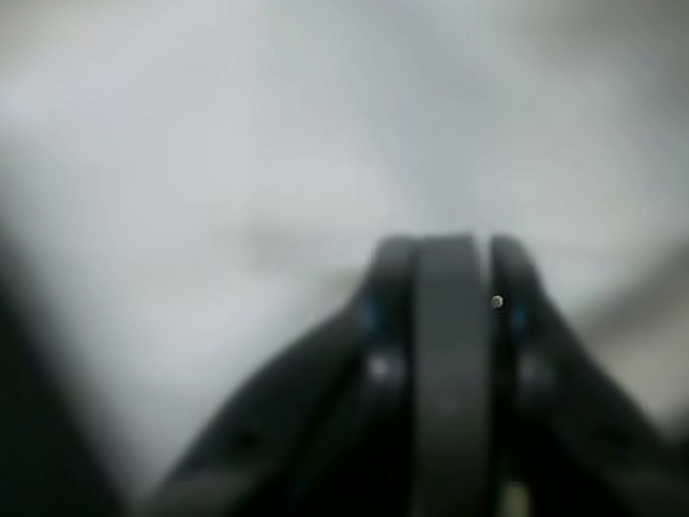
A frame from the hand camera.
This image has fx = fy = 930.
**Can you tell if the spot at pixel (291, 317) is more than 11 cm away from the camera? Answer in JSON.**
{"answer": true}

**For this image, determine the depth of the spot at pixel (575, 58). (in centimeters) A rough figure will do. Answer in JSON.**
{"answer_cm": 17}

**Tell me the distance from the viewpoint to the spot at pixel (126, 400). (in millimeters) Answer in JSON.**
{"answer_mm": 179}

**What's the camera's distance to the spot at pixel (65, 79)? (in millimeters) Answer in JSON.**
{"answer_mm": 181}

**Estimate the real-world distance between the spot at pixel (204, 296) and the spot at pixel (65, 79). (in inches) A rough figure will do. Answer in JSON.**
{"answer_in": 2}

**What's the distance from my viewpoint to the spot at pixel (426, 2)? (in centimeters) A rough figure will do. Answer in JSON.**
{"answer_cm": 17}

